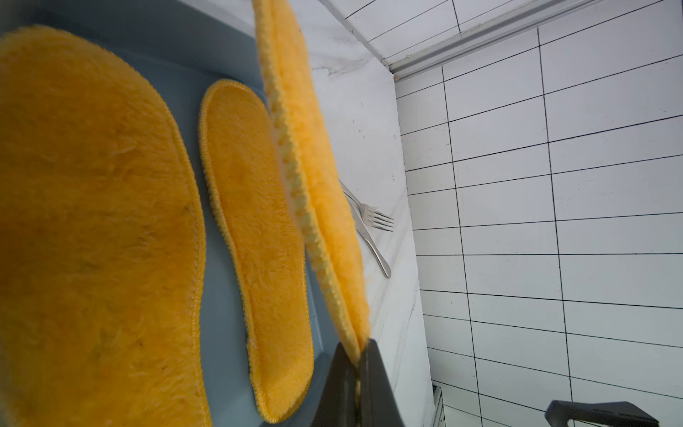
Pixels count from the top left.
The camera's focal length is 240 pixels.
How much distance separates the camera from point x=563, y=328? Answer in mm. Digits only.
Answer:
460
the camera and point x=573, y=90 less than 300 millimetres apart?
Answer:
no
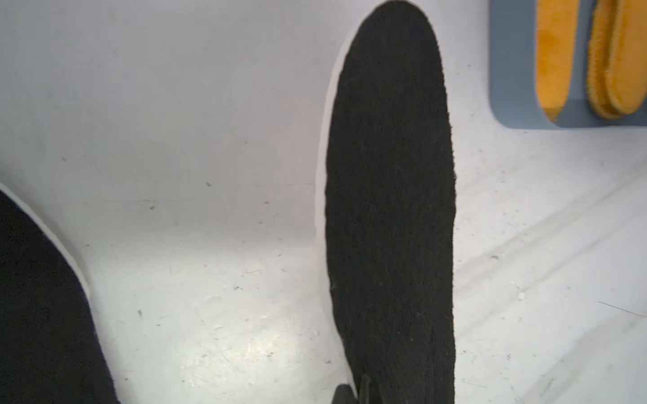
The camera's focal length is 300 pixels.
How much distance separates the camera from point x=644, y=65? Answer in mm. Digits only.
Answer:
221
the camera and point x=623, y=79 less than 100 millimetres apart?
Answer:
no
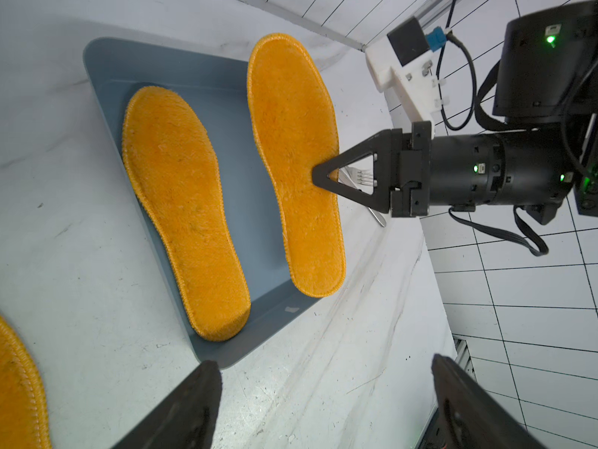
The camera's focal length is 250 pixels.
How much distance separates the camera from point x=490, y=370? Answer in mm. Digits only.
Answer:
591
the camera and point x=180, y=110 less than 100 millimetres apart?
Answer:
no
